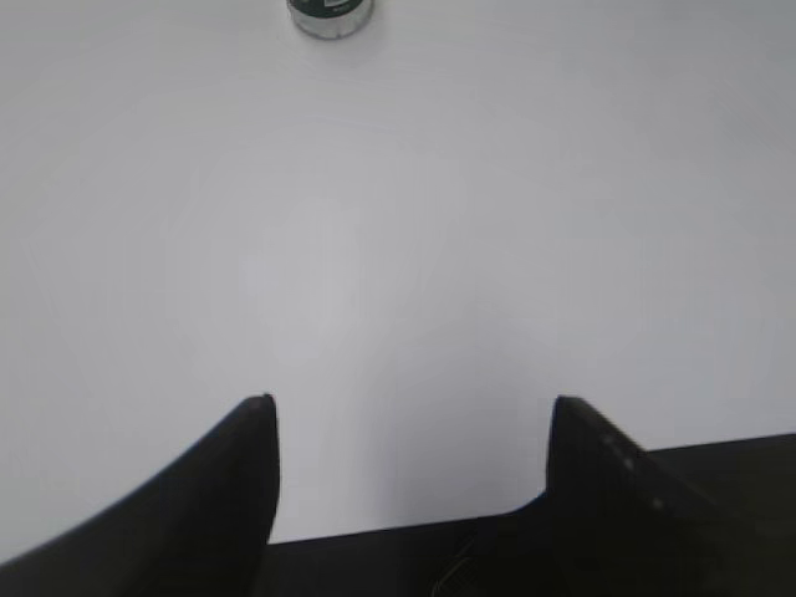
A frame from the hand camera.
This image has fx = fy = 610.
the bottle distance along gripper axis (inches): 13
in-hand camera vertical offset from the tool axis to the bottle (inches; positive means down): -3
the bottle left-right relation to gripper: left
